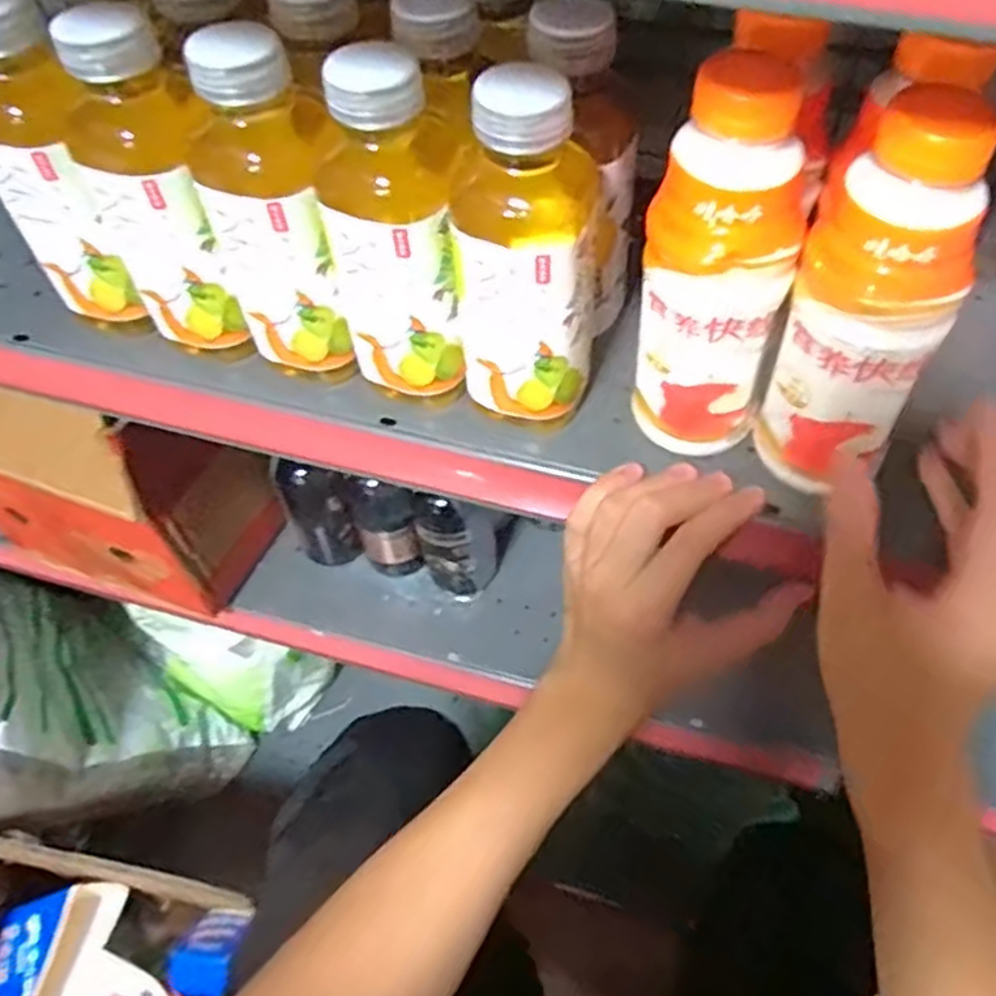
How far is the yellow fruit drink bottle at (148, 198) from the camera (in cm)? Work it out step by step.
Endpoints: (111, 2), (180, 346)
Actual size ≈ 17.8 cm
Size in pixels = √((180 - 111)² + (346 - 2)²) = 351 px
Focal length ≈ 810 px
Depth = focal length × actual size / size in pixels = 810 × 17.8 / 351 = 41.1 cm
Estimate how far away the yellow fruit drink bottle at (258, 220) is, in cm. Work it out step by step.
Endpoints: (246, 20), (287, 371)
Actual size ≈ 17.8 cm
Size in pixels = √((287 - 246)² + (371 - 20)²) = 353 px
Depth = focal length × actual size / size in pixels = 810 × 17.8 / 353 = 40.8 cm
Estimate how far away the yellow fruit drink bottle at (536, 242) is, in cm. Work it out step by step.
Endpoints: (531, 62), (515, 421)
Actual size ≈ 17.3 cm
Size in pixels = √((531 - 515)² + (421 - 62)²) = 359 px
Depth = focal length × actual size / size in pixels = 810 × 17.3 / 359 = 39.0 cm
